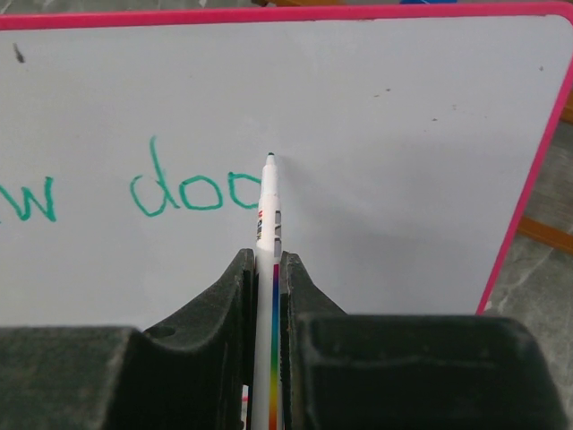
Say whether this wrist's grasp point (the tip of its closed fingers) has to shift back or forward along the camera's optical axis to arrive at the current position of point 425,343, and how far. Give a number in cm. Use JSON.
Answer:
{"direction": "back", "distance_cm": 11.5}

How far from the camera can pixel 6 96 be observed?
0.172 metres

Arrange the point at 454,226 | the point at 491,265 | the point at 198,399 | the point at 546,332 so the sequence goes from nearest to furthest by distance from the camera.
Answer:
the point at 198,399, the point at 454,226, the point at 491,265, the point at 546,332

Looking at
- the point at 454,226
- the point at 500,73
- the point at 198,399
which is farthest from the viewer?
the point at 454,226

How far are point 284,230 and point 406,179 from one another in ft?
0.251

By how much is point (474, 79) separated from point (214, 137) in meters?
0.135

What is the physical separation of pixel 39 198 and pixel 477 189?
0.247 metres

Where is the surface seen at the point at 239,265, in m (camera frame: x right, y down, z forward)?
(-0.016, 0.017, 0.132)

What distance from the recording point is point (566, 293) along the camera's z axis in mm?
420

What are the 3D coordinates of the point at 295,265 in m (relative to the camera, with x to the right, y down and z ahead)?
(0.003, 0.017, 0.130)

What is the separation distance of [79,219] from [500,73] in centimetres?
23.5

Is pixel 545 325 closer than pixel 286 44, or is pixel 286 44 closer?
pixel 286 44

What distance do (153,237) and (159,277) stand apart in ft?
0.101

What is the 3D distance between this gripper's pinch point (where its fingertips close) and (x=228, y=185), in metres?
0.074

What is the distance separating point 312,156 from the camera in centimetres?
20.6

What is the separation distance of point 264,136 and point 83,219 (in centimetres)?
10.9

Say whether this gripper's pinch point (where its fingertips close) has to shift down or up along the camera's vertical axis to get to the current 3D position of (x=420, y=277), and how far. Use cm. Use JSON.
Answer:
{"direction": "down", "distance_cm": 2.5}

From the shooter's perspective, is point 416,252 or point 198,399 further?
point 416,252

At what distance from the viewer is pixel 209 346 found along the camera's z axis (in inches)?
2.72

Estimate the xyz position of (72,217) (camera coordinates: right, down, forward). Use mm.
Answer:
(-116, 1, 210)

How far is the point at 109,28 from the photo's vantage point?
0.534 feet

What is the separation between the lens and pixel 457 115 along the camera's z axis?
0.205 m

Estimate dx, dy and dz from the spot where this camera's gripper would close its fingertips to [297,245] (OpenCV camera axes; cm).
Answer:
(1.2, 0.0, 8.8)

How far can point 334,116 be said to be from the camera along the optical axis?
0.643 feet

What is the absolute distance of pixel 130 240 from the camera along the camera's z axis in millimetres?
223

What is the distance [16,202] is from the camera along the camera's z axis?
7.92 inches

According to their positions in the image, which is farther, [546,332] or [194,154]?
[546,332]
